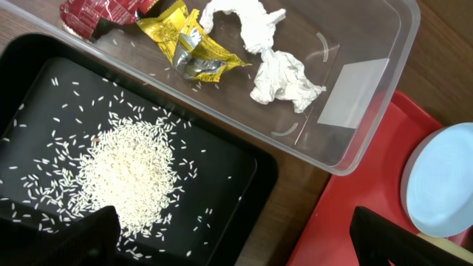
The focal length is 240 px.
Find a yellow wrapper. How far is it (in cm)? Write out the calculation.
Position in the image: (201, 59)
Edge pixels: (162, 13), (219, 76)
Apparent span = √((219 - 162)² + (76 - 13)²) = 85 px
True span ≈ 8.7 cm
Distance = focal length × true span / apparent span = 240 × 8.7 / 85 = 24.6 cm
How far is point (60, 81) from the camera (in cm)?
23.2
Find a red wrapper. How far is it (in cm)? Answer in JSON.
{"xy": [83, 12], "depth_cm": 21.2}
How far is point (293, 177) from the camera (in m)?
0.318
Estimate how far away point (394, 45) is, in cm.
23.8
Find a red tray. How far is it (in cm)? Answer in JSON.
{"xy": [366, 188], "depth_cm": 35.2}
